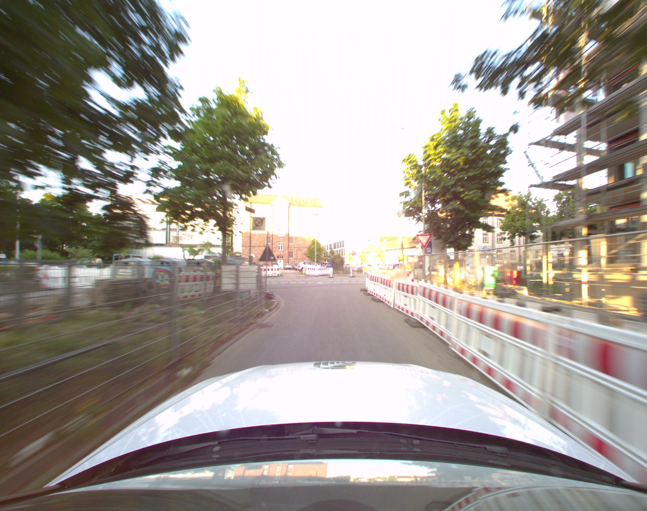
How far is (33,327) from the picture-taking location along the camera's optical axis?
577cm

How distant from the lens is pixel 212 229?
35.7ft

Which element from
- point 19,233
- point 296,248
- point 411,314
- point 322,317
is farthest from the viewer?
point 296,248

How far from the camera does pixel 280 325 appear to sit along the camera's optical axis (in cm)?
712

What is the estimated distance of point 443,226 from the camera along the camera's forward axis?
42.7ft

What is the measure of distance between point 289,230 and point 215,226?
207ft

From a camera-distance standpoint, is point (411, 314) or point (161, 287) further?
point (161, 287)

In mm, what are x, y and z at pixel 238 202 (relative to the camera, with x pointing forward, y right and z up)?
(10652, -3356, 2082)

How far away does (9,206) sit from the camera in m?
1.92

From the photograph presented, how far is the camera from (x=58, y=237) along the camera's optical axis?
2282 mm

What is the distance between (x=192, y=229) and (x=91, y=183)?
8.44 meters

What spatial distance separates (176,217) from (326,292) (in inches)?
329

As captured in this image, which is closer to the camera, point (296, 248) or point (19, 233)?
point (19, 233)

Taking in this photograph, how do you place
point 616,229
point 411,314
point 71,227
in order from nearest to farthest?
point 71,227 → point 411,314 → point 616,229

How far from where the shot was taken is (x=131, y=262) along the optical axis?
33817 millimetres

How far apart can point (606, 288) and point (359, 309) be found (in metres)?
9.84

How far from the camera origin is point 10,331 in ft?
17.9

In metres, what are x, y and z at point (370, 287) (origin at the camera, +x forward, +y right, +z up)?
(13.02, 2.33, -1.58)

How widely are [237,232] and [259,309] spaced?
3.38 m

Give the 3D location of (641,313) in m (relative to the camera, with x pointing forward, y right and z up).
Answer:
(4.94, 6.24, -1.12)

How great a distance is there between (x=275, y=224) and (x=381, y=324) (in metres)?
66.6

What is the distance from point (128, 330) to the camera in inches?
241

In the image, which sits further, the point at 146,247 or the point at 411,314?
the point at 411,314
